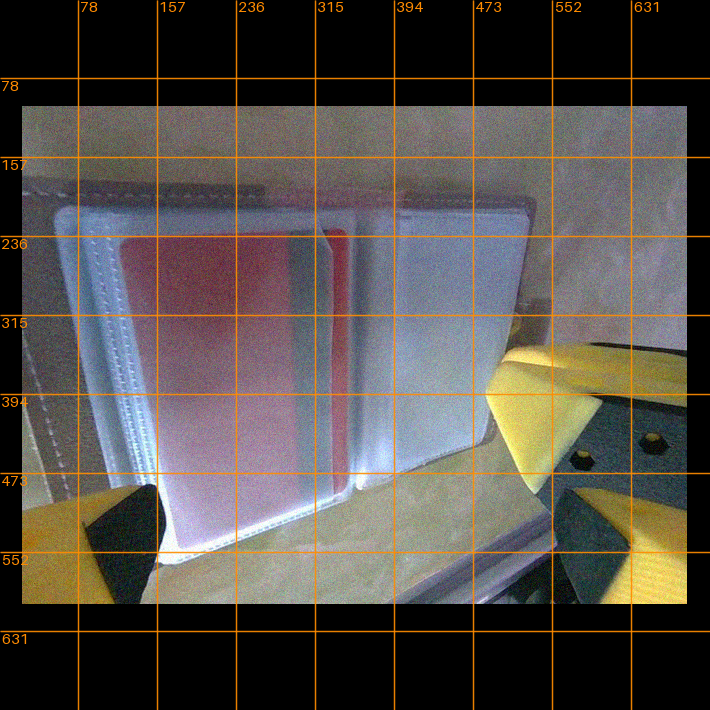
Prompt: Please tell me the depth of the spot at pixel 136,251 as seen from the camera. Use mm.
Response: Approximately 85 mm.

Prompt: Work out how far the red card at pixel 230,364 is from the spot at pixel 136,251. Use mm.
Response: Approximately 34 mm.

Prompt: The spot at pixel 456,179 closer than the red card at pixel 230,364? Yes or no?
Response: No.

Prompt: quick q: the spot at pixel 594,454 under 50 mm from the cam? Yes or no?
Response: No.

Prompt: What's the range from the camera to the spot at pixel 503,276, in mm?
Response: Approximately 145 mm.

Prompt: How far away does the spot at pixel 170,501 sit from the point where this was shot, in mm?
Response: Approximately 109 mm.

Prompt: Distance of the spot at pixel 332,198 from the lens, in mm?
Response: Approximately 112 mm.

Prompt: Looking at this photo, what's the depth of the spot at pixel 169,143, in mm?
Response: Approximately 92 mm.

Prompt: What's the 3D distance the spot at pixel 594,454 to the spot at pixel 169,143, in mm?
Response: Approximately 133 mm.

